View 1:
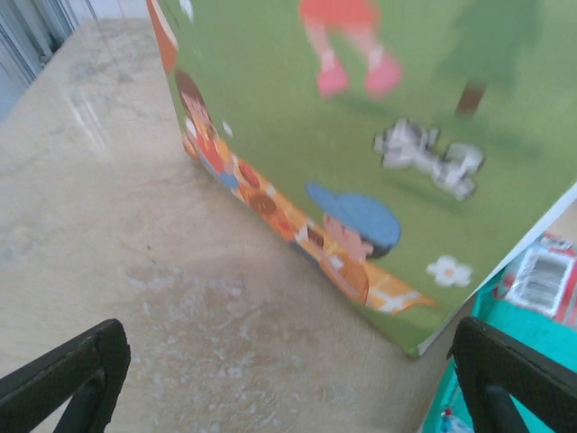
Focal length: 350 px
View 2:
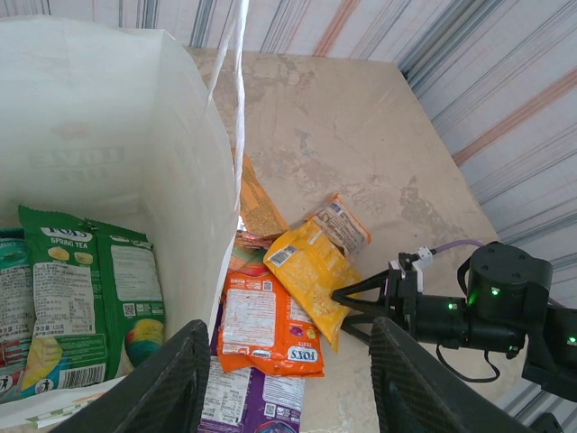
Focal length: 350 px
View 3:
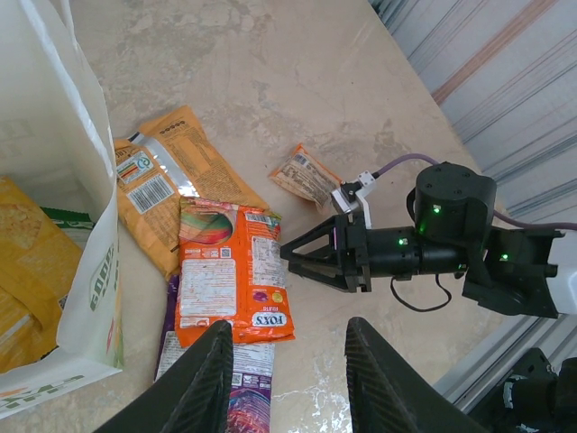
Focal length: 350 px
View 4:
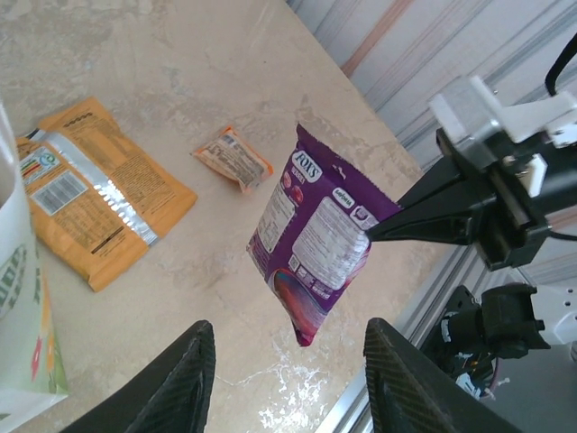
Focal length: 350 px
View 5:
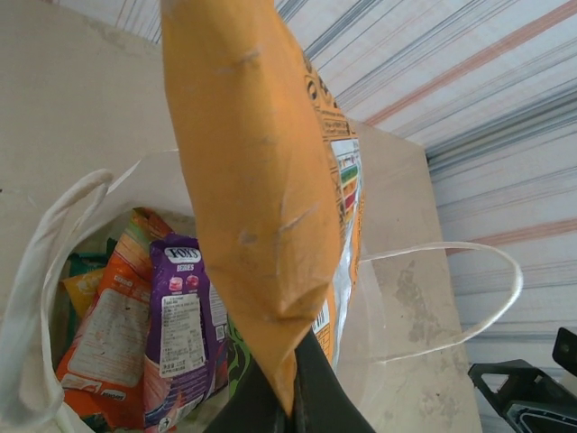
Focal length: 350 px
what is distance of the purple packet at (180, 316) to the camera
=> 10.9 inches
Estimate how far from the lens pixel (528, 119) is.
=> 31.4 inches
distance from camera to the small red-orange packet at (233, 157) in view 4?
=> 19.2 inches
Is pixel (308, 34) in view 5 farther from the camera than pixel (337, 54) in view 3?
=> no
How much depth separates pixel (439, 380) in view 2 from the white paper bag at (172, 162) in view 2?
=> 8.8 inches
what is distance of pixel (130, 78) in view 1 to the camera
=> 13.3 inches
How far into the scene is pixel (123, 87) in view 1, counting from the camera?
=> 12.9 inches
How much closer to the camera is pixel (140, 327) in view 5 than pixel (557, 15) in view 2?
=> 14.1 inches
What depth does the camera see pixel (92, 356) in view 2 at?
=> 11.1 inches
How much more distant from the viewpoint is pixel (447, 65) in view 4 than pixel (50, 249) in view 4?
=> 13.0 inches
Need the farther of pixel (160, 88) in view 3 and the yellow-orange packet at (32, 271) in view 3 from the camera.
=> pixel (160, 88) in view 3
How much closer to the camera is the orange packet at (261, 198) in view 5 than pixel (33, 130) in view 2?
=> 7.4 inches
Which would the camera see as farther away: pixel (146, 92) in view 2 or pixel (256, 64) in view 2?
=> pixel (256, 64) in view 2
